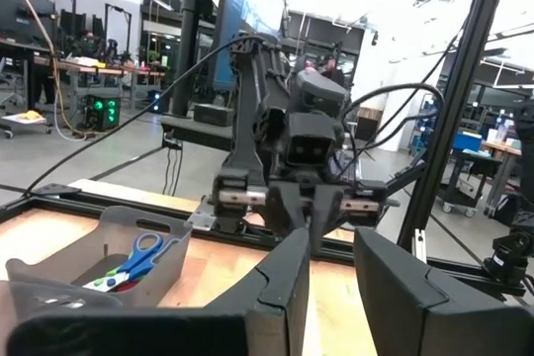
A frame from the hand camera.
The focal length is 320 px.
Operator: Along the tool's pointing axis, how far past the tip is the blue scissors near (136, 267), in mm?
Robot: Approx. 273 mm.
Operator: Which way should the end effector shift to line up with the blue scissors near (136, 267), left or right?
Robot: Left.
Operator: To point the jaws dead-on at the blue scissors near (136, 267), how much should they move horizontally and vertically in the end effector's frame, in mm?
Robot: 234 mm to the left and 205 mm down.
